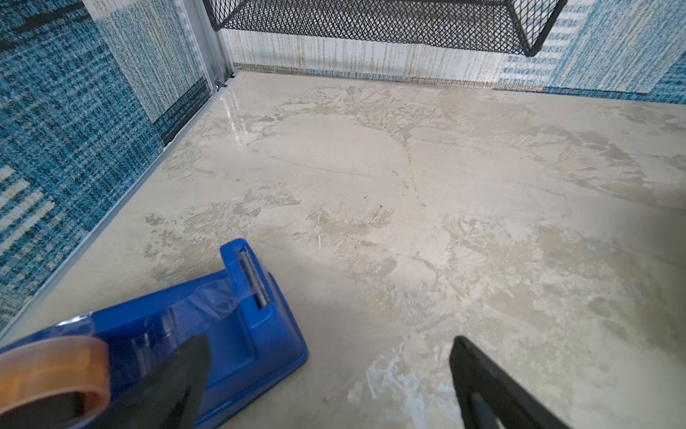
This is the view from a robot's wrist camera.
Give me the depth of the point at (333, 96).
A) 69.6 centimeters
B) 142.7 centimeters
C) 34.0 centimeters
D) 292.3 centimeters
C
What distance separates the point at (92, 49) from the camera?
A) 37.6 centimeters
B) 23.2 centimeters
B
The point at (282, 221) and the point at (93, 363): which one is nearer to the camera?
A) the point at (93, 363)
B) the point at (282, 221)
A
